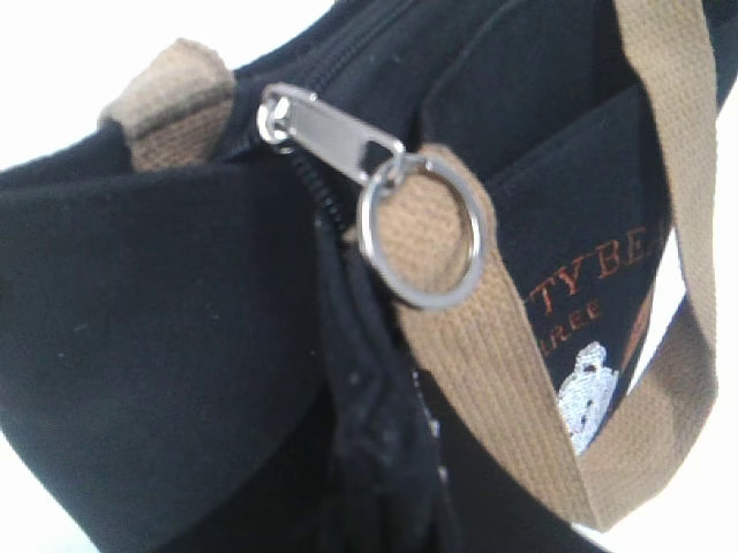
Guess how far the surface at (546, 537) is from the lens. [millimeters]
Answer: 65 millimeters
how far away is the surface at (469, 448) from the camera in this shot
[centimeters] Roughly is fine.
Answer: 9 centimeters
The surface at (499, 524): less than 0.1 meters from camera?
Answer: Yes
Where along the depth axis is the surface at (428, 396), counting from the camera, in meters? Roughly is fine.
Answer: 0.10 meters
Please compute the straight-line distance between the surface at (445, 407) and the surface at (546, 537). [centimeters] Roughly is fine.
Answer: 4 centimeters
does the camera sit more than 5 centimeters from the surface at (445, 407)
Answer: Yes
